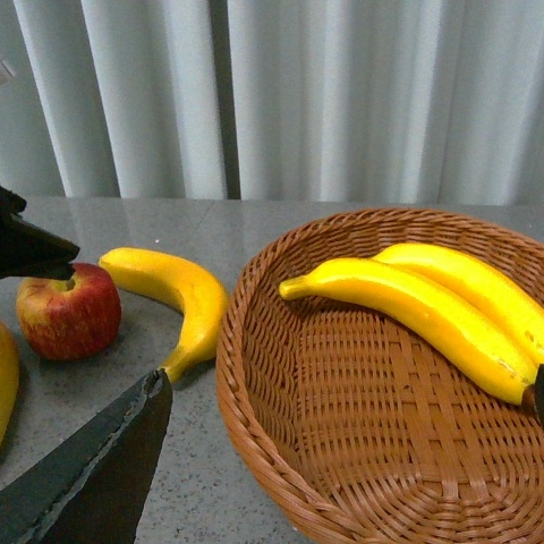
Estimate the left/right move needed to align the gripper with the basket located at x=368, y=439. I need it in millimetres. Answer: 30 mm right
how far till the fingertips are even with the basket located at x=368, y=439
I need it in millimetres. Answer: 108 mm
